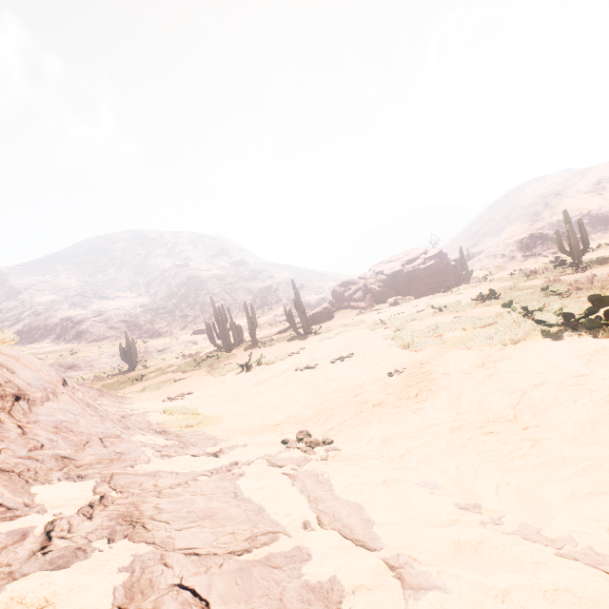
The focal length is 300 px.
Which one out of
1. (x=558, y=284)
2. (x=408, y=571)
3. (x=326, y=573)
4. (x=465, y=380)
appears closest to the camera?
(x=326, y=573)

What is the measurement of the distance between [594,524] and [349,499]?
115cm

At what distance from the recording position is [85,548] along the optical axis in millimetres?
1039

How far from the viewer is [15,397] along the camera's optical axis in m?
2.08

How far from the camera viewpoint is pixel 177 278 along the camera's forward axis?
73375 millimetres

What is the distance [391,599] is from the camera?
98cm

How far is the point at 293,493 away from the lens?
5.45 feet

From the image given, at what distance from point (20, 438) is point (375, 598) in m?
2.05

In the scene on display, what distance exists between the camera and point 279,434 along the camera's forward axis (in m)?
3.88

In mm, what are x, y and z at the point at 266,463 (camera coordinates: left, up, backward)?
(281, -1193, -2279)

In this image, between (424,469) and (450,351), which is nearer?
(424,469)

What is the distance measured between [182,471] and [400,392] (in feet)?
11.6

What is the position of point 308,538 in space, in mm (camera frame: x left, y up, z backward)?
(-18, -986, -1285)

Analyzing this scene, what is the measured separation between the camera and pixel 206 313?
2409 inches

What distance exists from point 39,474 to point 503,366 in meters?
5.24

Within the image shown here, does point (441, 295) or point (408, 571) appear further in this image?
point (441, 295)

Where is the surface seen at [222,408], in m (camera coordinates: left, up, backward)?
(1.68, -2.13, -6.23)

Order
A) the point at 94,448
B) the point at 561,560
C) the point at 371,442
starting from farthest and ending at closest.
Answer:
1. the point at 371,442
2. the point at 94,448
3. the point at 561,560

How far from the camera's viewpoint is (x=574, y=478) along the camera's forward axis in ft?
6.46

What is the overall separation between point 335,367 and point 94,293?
276ft

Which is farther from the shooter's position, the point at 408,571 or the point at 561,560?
the point at 561,560

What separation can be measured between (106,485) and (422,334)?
8.21 m

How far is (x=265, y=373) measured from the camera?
31.8 feet
